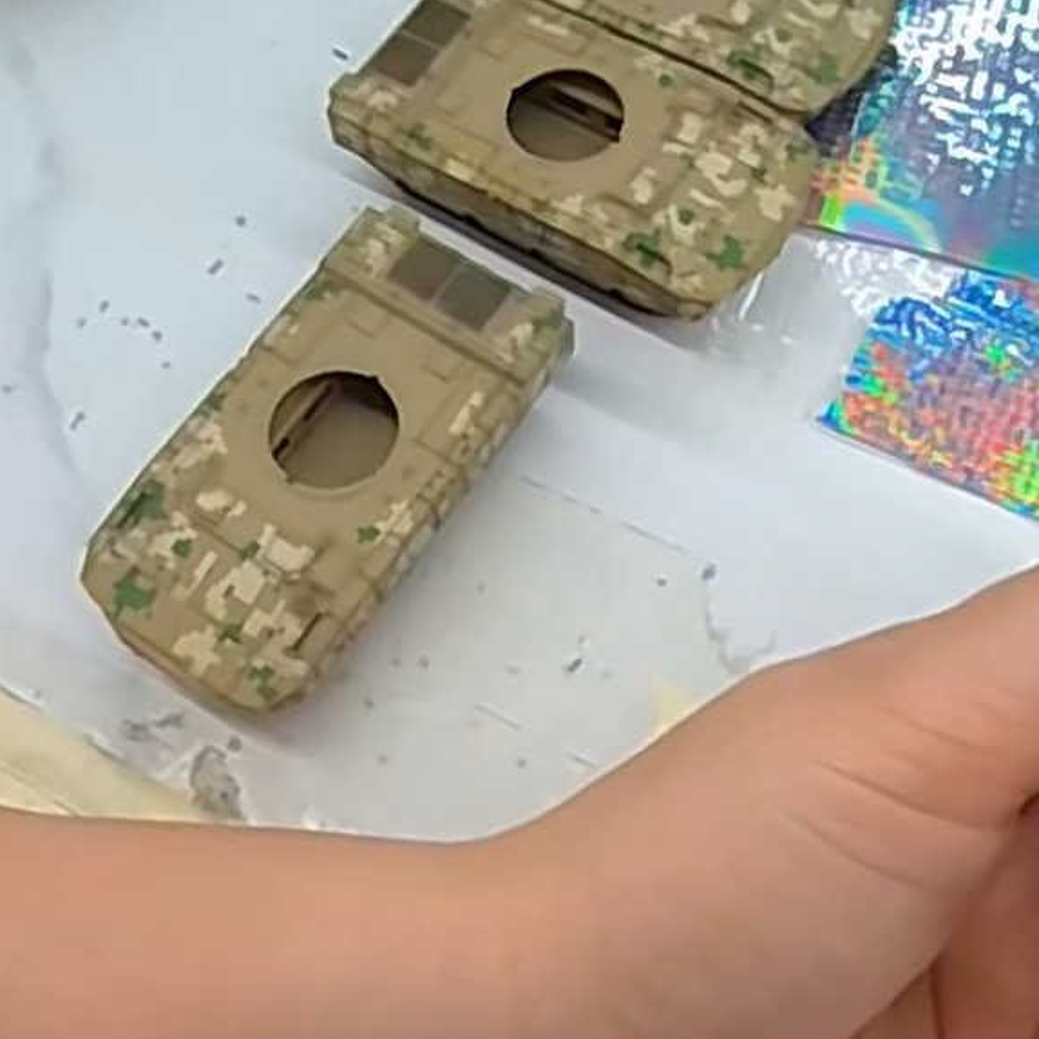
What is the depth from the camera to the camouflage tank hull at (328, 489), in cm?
26.3
